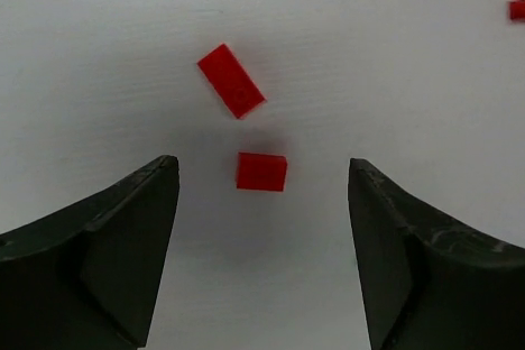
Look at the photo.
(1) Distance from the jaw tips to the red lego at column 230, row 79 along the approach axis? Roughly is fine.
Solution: around 6 centimetres
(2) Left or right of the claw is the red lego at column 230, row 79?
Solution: left
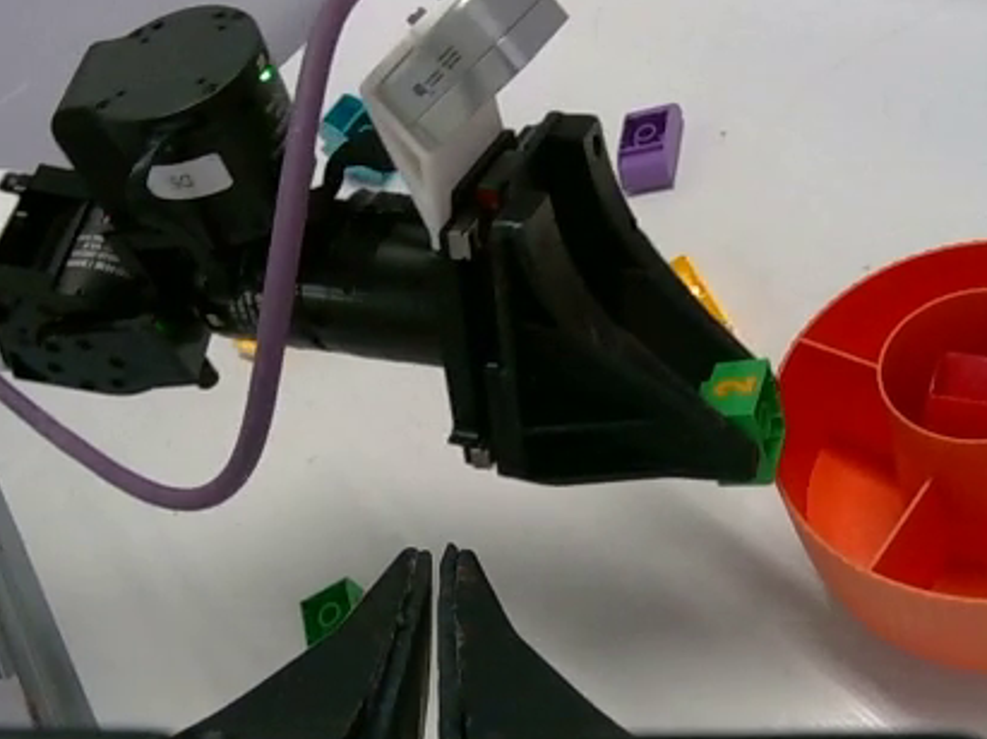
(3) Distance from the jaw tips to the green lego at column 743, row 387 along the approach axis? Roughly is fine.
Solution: around 14 centimetres
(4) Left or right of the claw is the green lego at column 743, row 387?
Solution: right
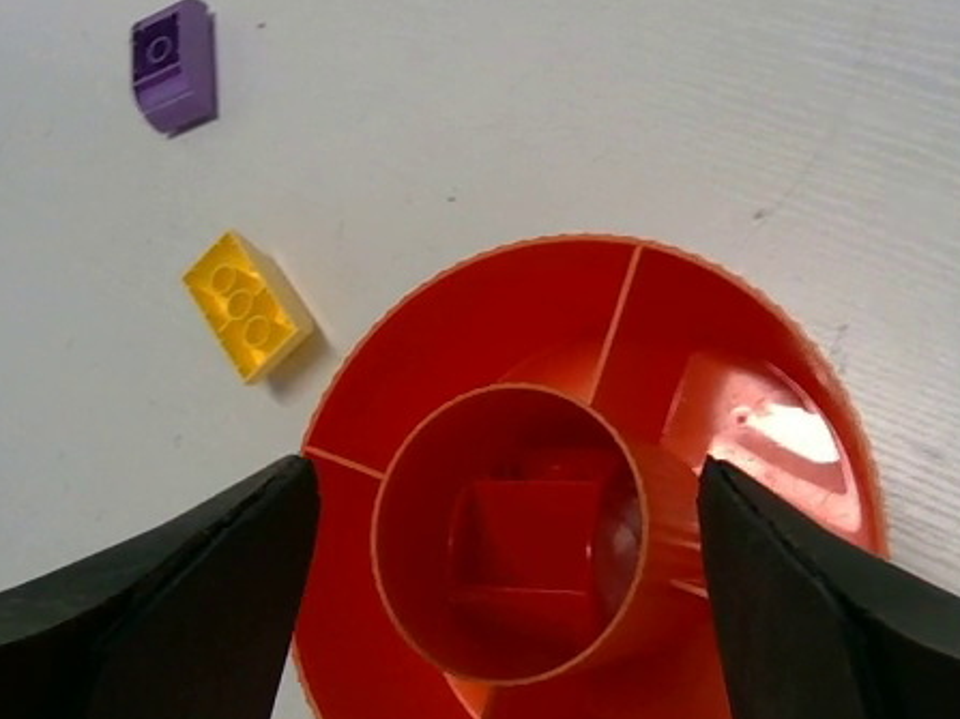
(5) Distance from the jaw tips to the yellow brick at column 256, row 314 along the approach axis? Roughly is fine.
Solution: around 16 centimetres
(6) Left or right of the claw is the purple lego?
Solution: left
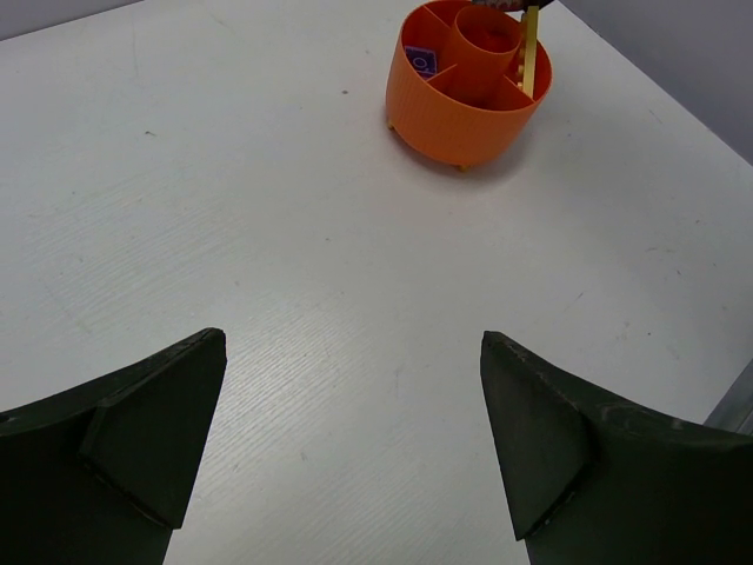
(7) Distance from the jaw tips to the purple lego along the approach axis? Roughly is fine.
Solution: around 37 centimetres
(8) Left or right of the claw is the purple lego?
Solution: right
